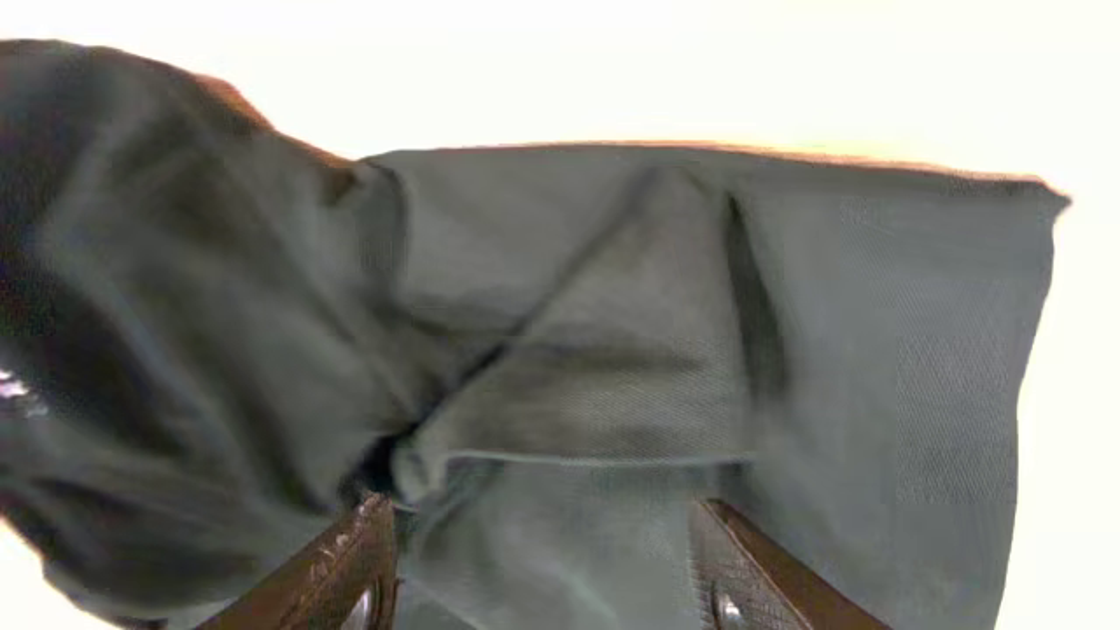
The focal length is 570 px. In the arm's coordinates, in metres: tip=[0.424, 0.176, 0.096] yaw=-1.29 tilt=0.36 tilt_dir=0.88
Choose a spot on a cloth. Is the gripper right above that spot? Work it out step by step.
Cloth: pixel (550, 338)
Spot straight below the gripper: (604, 407)
Error right in the picture: about -0.018 m
Error up in the picture: about 0.017 m
Picture right, in the arm's axes = (cos(yaw), sin(yaw)) = (cos(-1.29), sin(-1.29)) = (0.277, -0.961)
Picture up, in the arm's axes = (-sin(yaw), cos(yaw)) = (0.961, 0.277)
Move = error right * picture right + error up * picture up = -0.018 * (0.277, -0.961) + 0.017 * (0.961, 0.277) = (0.011, 0.022) m
Goal = tip + move = (0.424, 0.176) + (0.011, 0.022) = (0.435, 0.198) m
Length of the move = sqrt(0.011^2 + 0.022^2) = 0.025 m
Lined up (within 0.02 m)? 0.025 >= 0.02, so no
